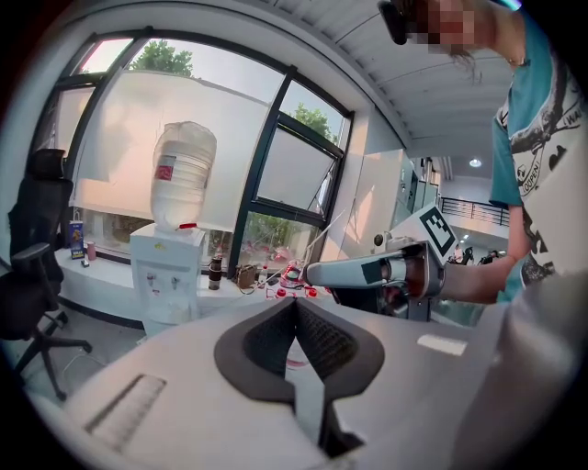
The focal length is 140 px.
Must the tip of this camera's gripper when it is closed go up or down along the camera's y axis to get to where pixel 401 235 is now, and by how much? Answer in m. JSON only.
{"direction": "up", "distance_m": 0.050}

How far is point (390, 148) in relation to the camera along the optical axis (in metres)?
1.491

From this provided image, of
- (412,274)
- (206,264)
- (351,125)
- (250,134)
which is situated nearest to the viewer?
(412,274)

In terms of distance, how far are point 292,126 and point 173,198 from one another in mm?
1156

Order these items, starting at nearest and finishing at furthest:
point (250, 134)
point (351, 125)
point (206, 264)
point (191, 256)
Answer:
point (191, 256) < point (250, 134) < point (206, 264) < point (351, 125)

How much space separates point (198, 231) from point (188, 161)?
36.0 centimetres

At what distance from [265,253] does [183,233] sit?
999 mm

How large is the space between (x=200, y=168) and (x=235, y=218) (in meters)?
0.599

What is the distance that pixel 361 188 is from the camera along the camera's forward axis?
122.3cm

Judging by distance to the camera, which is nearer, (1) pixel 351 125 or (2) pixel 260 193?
(2) pixel 260 193

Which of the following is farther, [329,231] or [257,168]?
[329,231]

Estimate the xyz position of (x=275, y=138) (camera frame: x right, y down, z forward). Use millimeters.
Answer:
(-187, -850, 1089)

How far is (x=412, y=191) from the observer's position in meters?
1.186

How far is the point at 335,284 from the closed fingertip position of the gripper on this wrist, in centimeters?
3.7

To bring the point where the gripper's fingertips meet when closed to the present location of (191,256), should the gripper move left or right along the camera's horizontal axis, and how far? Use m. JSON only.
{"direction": "left", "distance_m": 0.427}

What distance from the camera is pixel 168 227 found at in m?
0.453

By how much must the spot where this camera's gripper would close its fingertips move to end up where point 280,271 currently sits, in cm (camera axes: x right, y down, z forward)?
(-16.0, 32.3, 122.3)

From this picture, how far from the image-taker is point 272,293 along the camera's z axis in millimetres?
1095

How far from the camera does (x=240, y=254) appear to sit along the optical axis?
1.097 metres

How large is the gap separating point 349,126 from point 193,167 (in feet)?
5.764

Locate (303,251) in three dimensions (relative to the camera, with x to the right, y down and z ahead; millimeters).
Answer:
(94, 234, 1702)

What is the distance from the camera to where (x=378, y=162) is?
109.4 centimetres

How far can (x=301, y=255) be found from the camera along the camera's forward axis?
1.697 metres

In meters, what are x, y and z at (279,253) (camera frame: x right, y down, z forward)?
(-0.185, 0.235, 1.554)

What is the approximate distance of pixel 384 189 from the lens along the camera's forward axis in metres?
1.028

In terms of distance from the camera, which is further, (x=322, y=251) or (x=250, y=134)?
(x=322, y=251)

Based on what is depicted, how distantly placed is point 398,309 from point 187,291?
0.718m
